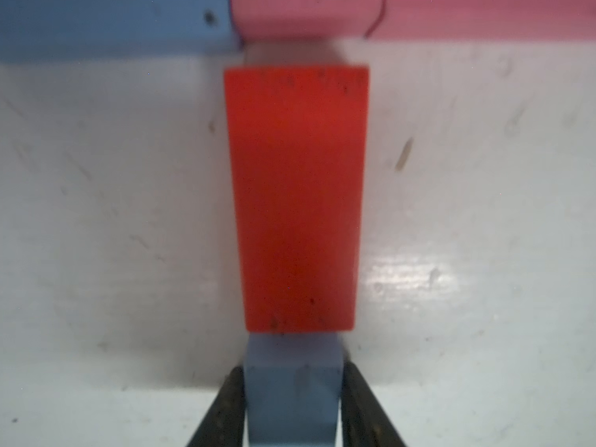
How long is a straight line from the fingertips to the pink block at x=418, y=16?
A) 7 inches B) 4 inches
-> B)
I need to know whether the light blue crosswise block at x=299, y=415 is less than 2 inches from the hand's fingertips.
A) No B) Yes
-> B)
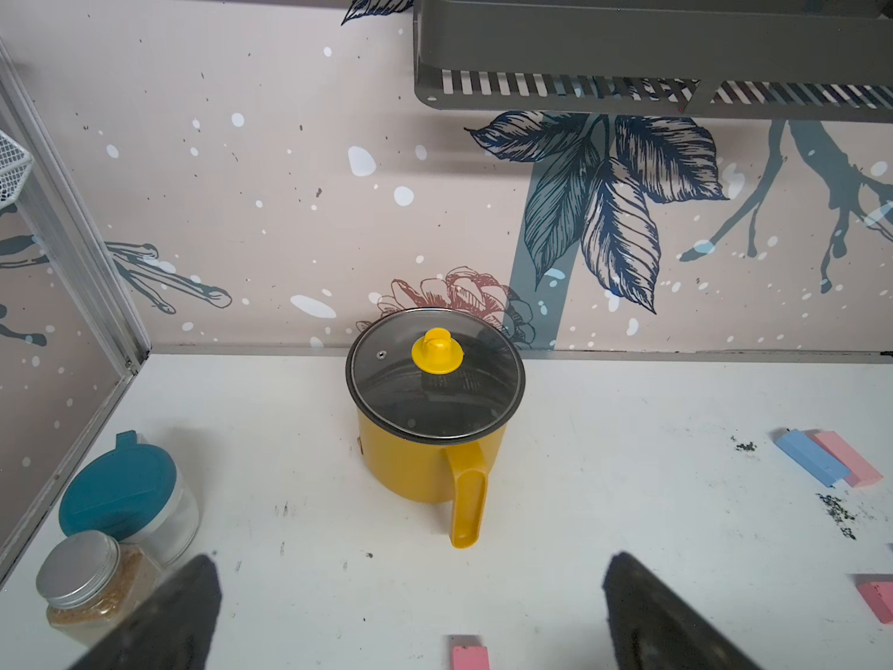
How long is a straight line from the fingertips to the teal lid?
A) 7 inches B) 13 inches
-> B)
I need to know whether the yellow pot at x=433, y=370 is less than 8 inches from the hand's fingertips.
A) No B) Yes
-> A)
